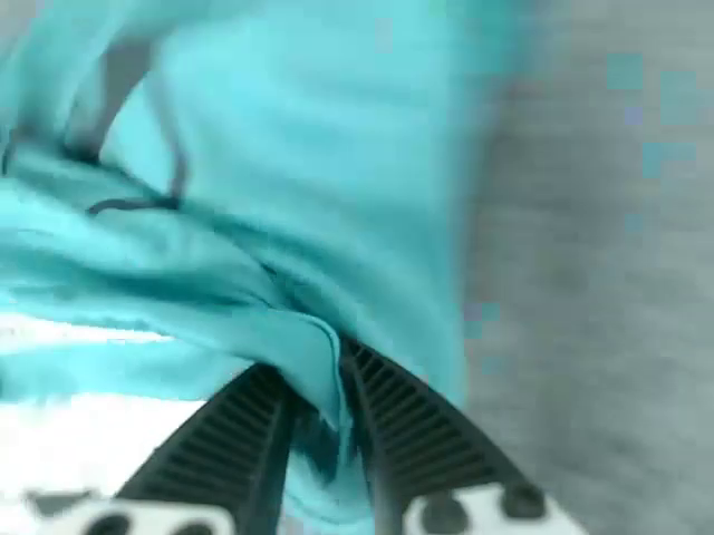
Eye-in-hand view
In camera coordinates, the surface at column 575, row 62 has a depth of 8 inches.
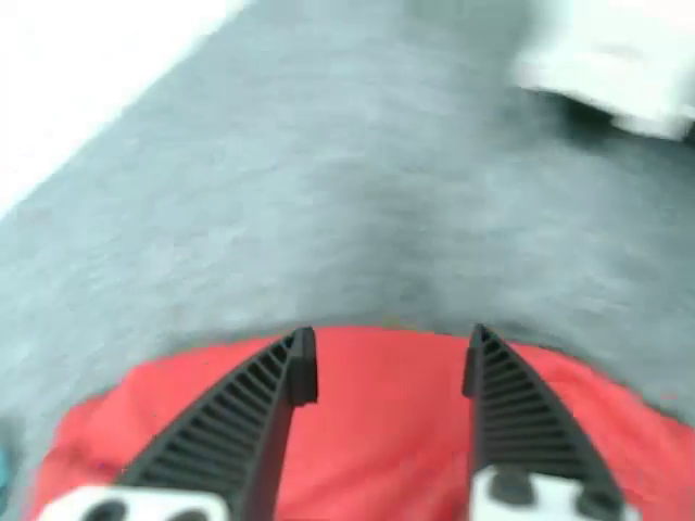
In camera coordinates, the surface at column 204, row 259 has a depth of 13 inches.
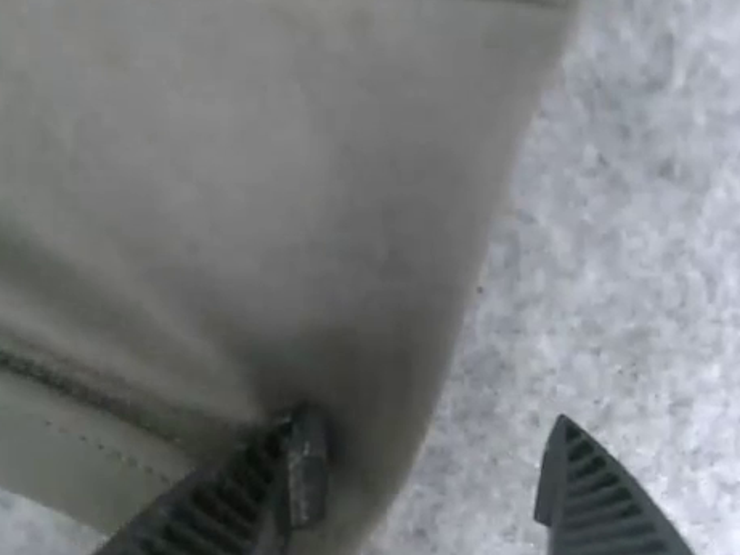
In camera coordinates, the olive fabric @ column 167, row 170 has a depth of 4 inches.
